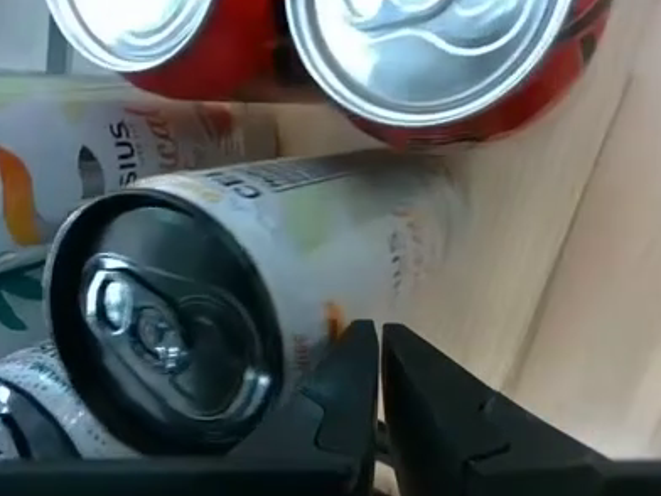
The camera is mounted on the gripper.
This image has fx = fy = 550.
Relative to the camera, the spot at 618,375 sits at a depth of twenty-six centimetres.
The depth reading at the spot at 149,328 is eleven centimetres.
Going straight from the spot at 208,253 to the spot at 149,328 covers two centimetres.
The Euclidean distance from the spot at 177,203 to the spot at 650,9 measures twenty-two centimetres.
